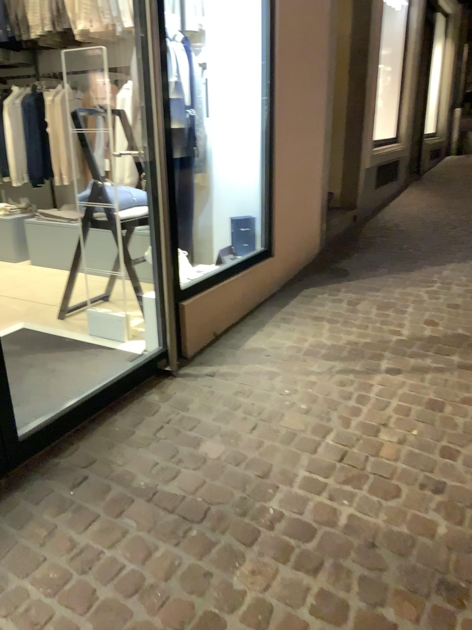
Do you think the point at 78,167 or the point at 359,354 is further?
the point at 78,167

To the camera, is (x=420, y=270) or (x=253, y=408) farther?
(x=420, y=270)

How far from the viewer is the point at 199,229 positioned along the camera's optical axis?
409cm

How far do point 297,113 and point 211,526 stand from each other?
294 centimetres

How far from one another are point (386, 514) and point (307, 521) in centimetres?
27

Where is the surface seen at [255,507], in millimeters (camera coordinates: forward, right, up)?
(1756, 70, -670)

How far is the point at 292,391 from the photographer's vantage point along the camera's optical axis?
8.05 ft

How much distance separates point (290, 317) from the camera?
10.7 ft

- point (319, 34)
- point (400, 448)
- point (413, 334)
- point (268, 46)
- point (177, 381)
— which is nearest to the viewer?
point (400, 448)

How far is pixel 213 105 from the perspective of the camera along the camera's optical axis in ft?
11.5

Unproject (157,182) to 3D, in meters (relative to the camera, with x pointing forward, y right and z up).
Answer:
(2.40, -0.36, 0.58)

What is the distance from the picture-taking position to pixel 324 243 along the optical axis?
186 inches

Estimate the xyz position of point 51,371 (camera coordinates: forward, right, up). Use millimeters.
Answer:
(2682, -945, -327)

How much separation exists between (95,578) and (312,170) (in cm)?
339

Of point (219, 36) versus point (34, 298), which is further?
point (34, 298)

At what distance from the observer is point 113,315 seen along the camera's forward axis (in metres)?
3.24

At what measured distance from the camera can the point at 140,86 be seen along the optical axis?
7.43ft

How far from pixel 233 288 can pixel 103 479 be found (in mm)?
1584

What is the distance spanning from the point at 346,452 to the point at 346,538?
0.43m

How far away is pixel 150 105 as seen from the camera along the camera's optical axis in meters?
2.30

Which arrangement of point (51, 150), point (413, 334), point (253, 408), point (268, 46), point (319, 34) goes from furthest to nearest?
point (51, 150) > point (319, 34) > point (268, 46) > point (413, 334) > point (253, 408)

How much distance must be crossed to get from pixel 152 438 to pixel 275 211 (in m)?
2.00

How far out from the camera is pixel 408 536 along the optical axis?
1642 millimetres
